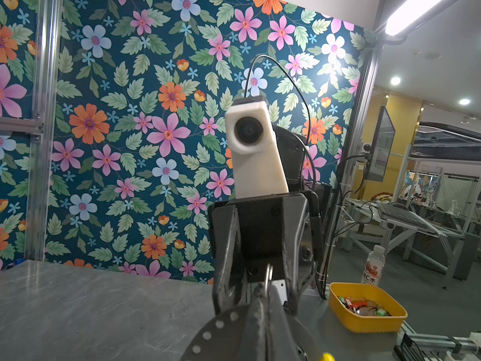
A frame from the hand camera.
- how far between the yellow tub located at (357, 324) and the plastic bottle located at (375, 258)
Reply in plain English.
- The distance is about 0.30 m.
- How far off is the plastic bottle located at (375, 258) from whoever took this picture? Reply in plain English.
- Its depth is about 0.84 m.
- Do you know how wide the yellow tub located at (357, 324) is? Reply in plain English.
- 0.26 m or so.
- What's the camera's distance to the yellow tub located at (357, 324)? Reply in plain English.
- Around 0.62 m.
